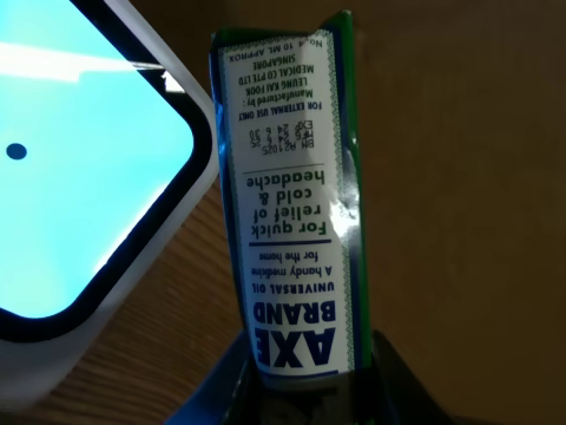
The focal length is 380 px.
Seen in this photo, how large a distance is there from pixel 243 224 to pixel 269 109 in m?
0.02

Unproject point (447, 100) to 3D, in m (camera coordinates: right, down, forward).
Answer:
(0.077, -0.052, 0.172)

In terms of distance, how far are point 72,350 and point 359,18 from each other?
0.16m

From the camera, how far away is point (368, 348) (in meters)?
0.07

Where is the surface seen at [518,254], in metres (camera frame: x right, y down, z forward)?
(0.151, 0.027, 0.234)

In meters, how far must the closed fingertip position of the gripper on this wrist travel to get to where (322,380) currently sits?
0.03

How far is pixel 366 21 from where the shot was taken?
0.16 meters

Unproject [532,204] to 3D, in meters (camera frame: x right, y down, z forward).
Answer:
(0.139, -0.004, 0.202)

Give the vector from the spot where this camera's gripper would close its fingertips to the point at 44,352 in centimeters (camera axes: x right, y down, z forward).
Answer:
(-7.3, 0.4, 1.6)

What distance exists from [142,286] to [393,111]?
0.15 meters

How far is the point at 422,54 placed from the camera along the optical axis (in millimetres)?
160

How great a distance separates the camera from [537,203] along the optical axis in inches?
7.88

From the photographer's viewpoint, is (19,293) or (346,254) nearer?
(346,254)

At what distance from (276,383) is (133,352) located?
0.15 metres

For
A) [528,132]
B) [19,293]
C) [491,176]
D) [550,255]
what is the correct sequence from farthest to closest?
[550,255], [491,176], [528,132], [19,293]

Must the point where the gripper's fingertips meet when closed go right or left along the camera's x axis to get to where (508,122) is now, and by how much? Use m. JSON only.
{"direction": "right", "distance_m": 0.099}

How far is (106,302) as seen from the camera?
119 mm

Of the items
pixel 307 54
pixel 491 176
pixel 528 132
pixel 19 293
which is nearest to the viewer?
pixel 307 54

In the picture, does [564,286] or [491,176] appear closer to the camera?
[491,176]

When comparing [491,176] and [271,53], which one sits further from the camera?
[491,176]

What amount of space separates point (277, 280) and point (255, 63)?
0.04 meters

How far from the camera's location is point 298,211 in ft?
0.21

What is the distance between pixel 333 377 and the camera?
66 millimetres

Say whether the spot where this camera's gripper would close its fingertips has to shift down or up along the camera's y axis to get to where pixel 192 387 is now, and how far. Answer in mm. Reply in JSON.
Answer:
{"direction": "down", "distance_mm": 63}

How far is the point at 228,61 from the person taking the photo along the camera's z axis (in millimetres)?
66

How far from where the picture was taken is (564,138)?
167mm

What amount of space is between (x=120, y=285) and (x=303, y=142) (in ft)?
0.28
